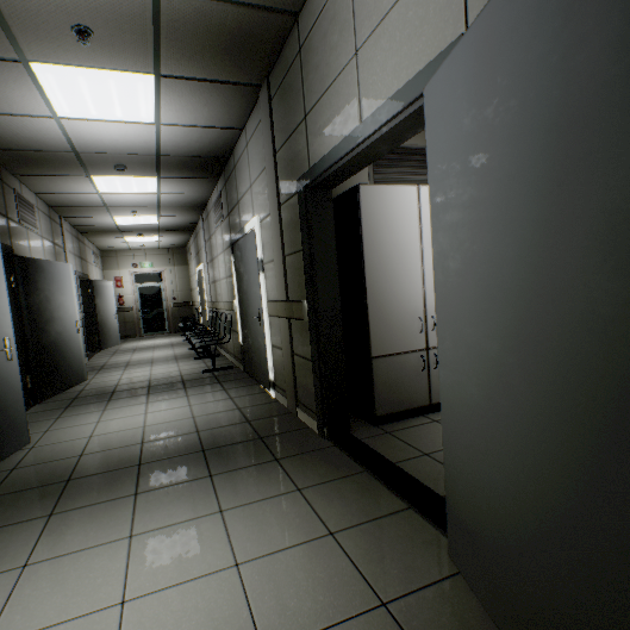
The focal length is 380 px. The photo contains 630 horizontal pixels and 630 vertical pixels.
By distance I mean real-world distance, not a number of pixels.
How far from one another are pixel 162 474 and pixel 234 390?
2.37m

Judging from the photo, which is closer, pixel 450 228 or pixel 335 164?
pixel 450 228

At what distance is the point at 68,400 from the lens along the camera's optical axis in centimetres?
526

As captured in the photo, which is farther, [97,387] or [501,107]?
[97,387]

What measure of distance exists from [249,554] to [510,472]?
1342 mm

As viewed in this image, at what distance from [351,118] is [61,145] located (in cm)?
416

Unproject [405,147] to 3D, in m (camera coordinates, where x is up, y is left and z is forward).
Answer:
(1.80, -0.96, 4.18)

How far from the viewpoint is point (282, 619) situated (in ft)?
4.82

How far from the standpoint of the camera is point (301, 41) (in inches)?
114

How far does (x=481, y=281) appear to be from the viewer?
4.17 ft

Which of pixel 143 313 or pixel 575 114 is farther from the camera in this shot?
pixel 143 313

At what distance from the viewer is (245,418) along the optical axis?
3.92 m

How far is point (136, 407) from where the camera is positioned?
4633 millimetres

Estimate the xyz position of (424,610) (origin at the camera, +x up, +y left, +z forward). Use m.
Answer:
(-1.16, -0.43, 1.48)

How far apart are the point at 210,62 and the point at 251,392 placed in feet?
11.8

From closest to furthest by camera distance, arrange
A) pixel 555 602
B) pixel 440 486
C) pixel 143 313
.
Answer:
pixel 555 602, pixel 440 486, pixel 143 313

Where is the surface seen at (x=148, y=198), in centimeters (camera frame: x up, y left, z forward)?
(226, 325, 734)

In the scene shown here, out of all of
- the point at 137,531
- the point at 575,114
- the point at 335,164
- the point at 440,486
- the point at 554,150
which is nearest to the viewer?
the point at 575,114

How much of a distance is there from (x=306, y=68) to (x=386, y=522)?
3.08 m

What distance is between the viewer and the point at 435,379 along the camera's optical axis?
3.62m

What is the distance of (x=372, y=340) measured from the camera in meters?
3.34

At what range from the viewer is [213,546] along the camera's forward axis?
1.94 meters

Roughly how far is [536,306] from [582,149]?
38 cm
